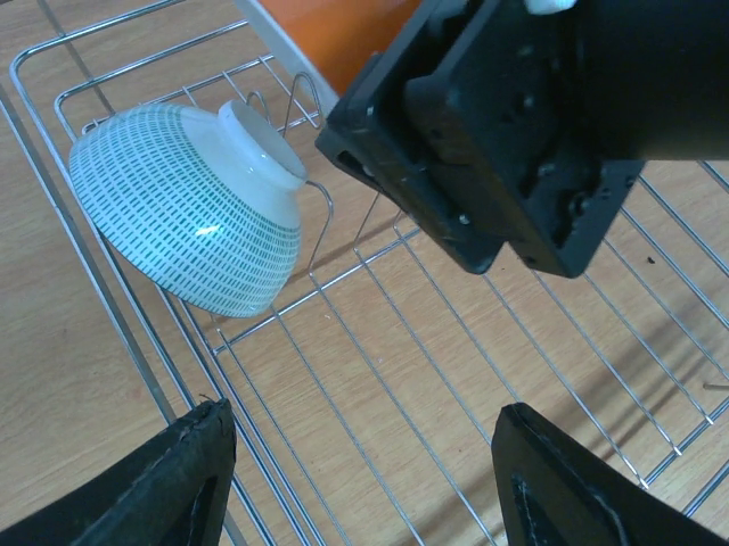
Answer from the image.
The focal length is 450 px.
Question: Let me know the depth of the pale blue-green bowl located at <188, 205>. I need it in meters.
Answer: Its depth is about 0.165 m.

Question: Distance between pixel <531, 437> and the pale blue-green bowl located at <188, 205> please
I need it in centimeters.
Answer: It comes to 14.0 cm.

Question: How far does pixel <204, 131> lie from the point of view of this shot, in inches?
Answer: I'd say 7.1 in.

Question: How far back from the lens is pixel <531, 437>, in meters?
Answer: Maybe 0.075 m.

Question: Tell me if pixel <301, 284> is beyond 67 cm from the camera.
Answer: No.

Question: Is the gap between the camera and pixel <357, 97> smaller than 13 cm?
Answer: Yes.

